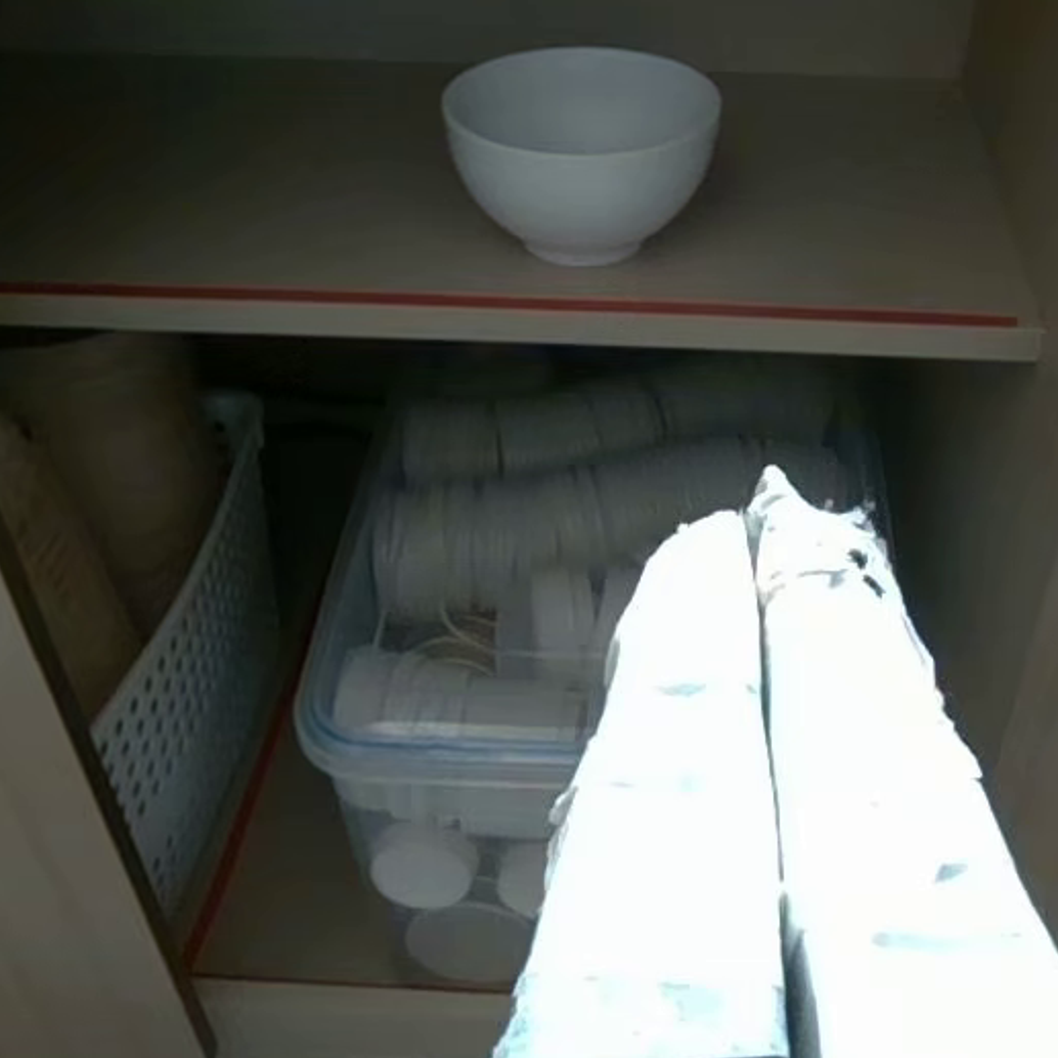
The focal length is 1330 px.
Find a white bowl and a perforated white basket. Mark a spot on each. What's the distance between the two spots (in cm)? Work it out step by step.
White bowl: pixel (582, 123), depth ≈ 60.1 cm
Perforated white basket: pixel (181, 711), depth ≈ 76.8 cm
Gap across the image ≈ 37.0 cm
Depth gap = 76.8 − 60.1 = 16.7 cm
Total distance = √(gap across the image² + depth gap²) = √(37.0² + 16.7²) = 40.6 cm
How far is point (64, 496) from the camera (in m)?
0.684
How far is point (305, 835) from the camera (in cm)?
82.7
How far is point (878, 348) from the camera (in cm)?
54.0
